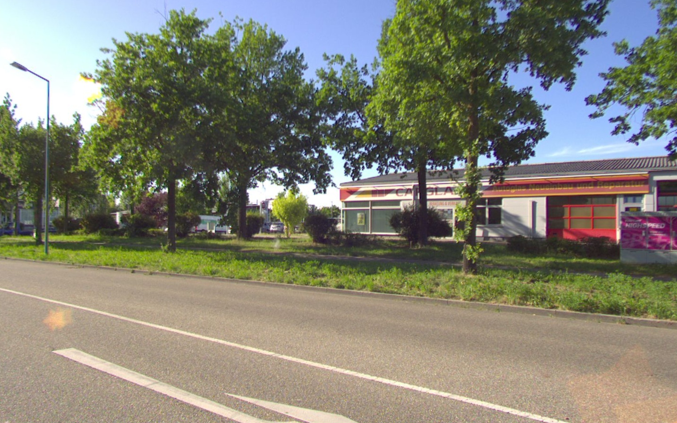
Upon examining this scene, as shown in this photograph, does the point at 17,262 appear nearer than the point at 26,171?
Yes

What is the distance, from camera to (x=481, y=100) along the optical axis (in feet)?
36.3

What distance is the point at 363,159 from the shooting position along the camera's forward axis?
21.6m

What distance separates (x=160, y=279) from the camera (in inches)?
563

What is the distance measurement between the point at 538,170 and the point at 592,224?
5290mm

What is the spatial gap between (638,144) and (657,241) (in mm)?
3104

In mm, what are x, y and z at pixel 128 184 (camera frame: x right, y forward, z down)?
(-9012, 19457, -1122)

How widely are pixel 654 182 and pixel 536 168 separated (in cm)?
781

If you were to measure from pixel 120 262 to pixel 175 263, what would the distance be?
2402 mm

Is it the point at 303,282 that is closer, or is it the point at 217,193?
the point at 303,282

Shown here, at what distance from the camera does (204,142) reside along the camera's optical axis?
20287mm

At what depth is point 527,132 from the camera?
19.7 meters

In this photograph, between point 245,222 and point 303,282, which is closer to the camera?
point 303,282

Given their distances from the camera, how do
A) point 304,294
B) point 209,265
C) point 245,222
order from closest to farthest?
1. point 304,294
2. point 209,265
3. point 245,222

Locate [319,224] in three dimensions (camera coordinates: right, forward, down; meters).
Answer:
(-1.08, 25.91, 0.70)

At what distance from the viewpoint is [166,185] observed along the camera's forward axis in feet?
57.4

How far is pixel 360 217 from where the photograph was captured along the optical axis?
36808 millimetres

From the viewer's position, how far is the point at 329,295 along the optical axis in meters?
11.5

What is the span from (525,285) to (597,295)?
144 centimetres

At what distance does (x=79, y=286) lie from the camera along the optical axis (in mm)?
11624

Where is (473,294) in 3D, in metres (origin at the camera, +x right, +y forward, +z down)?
(2.79, 10.24, 1.69)

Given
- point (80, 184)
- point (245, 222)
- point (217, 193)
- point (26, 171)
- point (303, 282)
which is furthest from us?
point (80, 184)

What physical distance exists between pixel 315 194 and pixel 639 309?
21300 millimetres
